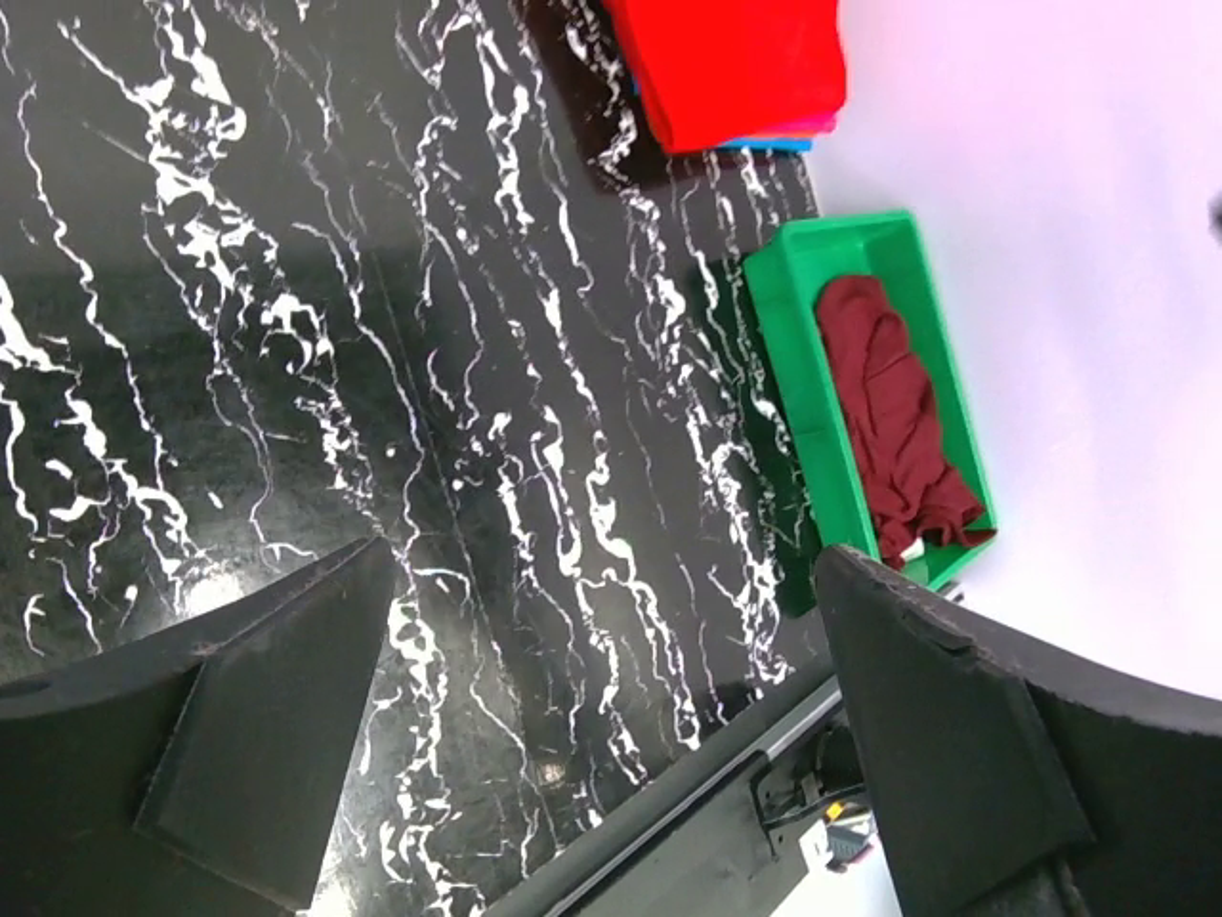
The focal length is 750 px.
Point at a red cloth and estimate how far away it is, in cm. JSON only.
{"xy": [919, 495], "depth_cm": 76.9}
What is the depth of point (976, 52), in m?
0.71
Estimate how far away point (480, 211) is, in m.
0.52
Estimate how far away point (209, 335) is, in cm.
40.3
